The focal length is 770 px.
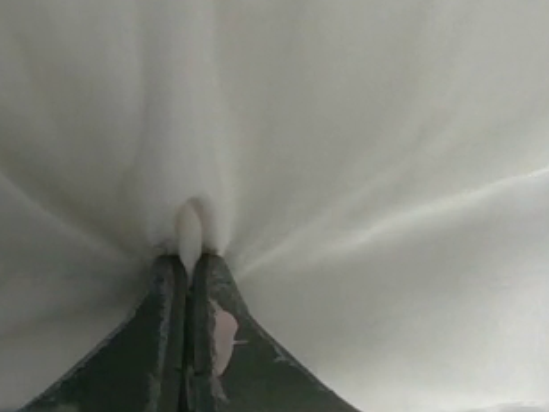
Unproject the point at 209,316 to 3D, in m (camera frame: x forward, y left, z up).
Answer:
(0.111, 0.010, -0.016)

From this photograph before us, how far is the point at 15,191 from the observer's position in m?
0.13

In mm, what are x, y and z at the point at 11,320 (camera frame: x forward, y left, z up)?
(137, 48, -21)

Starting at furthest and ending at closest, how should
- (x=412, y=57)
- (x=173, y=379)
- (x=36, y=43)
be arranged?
(x=412, y=57)
(x=36, y=43)
(x=173, y=379)

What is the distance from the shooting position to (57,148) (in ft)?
0.43

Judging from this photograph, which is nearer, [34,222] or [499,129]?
[34,222]

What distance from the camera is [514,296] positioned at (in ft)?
0.58

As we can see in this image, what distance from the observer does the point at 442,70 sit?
0.15 meters

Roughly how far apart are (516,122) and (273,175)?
5.5 centimetres

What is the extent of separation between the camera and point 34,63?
4.93 inches

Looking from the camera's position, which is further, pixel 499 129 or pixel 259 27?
pixel 499 129

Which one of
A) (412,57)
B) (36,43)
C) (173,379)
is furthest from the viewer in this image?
(412,57)

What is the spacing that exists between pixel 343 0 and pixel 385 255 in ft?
0.18

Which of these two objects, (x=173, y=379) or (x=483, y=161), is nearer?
(x=173, y=379)

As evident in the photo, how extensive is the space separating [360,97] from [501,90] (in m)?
0.03

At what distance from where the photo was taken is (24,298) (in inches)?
5.39

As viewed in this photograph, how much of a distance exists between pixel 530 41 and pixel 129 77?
3.21 inches

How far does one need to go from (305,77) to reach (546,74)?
5.4 centimetres

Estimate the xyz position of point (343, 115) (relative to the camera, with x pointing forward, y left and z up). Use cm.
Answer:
(14.6, -1.2, 1.7)

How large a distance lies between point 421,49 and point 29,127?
0.07 m

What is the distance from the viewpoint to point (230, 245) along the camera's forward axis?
0.479ft

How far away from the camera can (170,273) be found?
0.13 metres

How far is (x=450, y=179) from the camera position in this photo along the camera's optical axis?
6.46 inches
